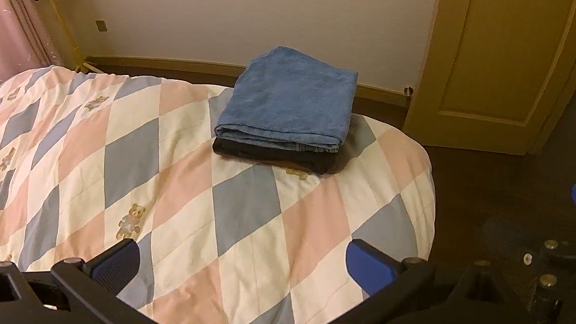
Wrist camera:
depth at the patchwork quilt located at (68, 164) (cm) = 62.2
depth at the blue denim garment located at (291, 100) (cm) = 59.7
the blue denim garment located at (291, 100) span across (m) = 0.240
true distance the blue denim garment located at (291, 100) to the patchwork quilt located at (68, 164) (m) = 0.494
